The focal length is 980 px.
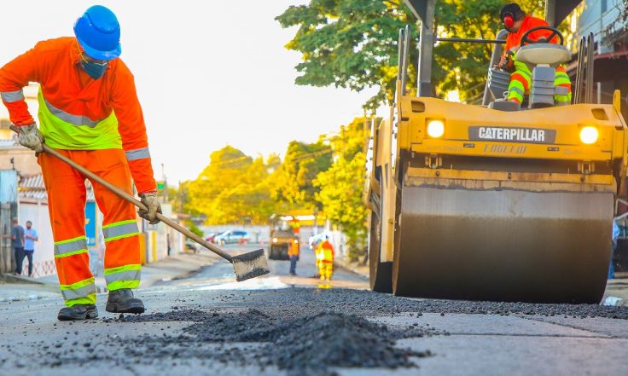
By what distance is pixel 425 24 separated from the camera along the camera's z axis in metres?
9.71

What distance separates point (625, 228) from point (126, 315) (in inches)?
656

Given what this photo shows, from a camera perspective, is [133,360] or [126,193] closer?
[133,360]

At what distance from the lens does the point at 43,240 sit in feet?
87.9

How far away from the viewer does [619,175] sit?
802 cm

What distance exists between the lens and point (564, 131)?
26.2 ft

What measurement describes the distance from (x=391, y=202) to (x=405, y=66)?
1.70 m

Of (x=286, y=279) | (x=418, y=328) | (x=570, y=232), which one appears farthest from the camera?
(x=286, y=279)

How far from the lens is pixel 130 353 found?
4.12 m

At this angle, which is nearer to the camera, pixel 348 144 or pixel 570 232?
pixel 570 232

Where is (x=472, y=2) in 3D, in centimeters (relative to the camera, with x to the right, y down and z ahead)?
(413, -483, 2559)

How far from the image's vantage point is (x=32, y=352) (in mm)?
4398

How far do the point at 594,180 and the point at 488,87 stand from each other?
5.75 ft

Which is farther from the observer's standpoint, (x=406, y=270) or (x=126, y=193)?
(x=406, y=270)

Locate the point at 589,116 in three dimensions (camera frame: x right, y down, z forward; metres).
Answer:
(2.26, -0.59, 8.06)

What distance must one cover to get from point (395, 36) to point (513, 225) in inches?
671

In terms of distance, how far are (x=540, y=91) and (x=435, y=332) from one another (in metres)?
4.15

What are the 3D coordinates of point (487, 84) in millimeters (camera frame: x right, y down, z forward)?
(1663, -989, 9391)

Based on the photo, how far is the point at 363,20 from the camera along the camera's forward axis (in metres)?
25.6

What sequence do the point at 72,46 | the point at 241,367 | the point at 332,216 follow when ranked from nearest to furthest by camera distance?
the point at 241,367 < the point at 72,46 < the point at 332,216

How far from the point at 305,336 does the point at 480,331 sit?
1.28 m

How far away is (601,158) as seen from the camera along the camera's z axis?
7953 millimetres

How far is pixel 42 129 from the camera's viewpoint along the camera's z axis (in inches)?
257
